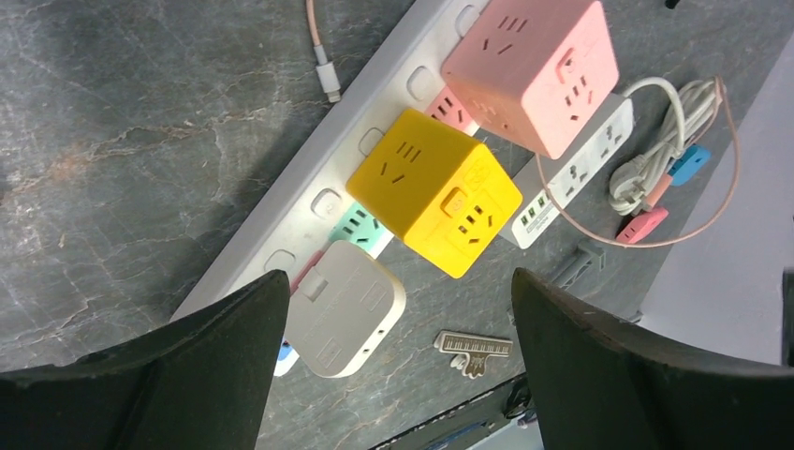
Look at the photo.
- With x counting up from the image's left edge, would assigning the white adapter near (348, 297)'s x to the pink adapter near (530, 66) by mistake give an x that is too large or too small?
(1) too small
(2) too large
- (1)
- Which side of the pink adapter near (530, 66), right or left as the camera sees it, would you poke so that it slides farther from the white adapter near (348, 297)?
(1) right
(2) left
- (2)
